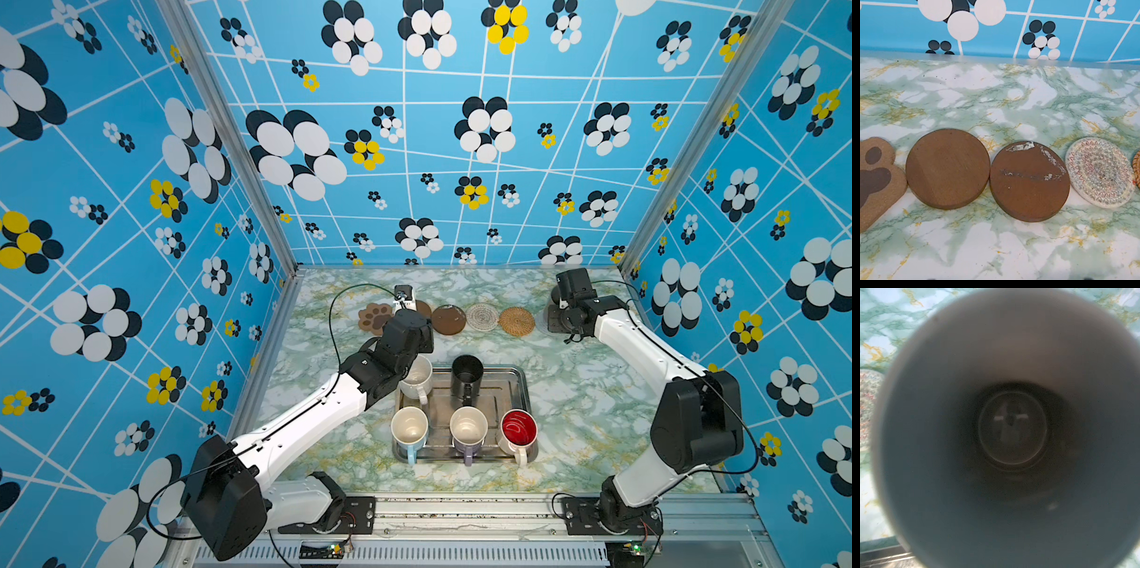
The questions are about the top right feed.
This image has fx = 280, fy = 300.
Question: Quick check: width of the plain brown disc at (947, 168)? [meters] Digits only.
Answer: 0.109

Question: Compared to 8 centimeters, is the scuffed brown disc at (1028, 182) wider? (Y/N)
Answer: Y

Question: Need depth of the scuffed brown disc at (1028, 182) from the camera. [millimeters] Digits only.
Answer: 371

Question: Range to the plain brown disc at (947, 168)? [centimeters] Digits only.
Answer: 36.5

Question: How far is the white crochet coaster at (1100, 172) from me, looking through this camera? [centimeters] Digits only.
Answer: 40.3

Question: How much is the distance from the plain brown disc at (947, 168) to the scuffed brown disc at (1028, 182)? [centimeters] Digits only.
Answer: 10.8

